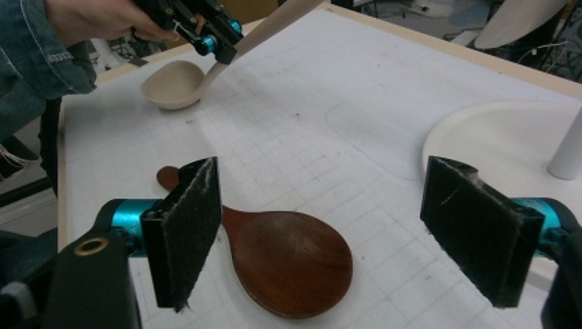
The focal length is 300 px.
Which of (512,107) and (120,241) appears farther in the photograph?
(512,107)

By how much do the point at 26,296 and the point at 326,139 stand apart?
0.922ft

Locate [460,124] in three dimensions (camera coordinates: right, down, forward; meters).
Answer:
(0.166, -0.040, 0.291)

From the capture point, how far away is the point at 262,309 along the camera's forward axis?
0.20 m

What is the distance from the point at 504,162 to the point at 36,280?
0.30m

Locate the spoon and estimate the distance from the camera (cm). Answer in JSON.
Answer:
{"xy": [287, 259], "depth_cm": 21.3}

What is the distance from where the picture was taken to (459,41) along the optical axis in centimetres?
150.2

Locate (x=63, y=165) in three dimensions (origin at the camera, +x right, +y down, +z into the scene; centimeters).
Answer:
(-26.8, 0.1, 34.9)

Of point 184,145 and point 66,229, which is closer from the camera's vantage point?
point 66,229

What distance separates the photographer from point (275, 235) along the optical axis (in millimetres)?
227

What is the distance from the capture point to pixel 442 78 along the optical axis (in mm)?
375

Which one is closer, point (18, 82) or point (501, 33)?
point (501, 33)

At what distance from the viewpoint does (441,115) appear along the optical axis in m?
0.32

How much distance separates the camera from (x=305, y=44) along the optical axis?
1.655 ft

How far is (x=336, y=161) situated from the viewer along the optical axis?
0.963 feet

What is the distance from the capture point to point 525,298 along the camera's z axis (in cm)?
18.4

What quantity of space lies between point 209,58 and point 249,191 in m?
0.34

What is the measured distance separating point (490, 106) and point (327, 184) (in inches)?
7.57
